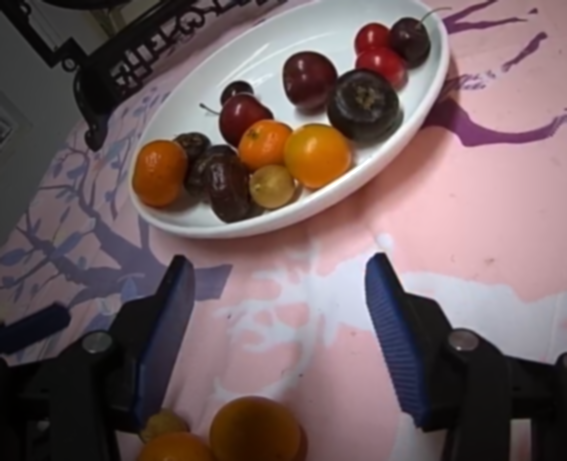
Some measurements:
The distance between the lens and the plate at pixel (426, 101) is 18 centimeters.
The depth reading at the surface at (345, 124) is 21 centimeters.
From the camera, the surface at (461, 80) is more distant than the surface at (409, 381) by 14 centimeters.
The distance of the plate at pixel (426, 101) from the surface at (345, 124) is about 5 centimeters.
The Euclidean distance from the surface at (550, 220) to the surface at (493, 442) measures 13 centimeters.
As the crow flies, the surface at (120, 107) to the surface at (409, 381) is 55 centimeters.
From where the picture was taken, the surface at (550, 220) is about 15 centimeters away.
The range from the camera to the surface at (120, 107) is 52 centimeters.
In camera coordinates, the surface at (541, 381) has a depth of 7 centimeters.
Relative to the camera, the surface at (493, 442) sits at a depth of 6 centimeters.
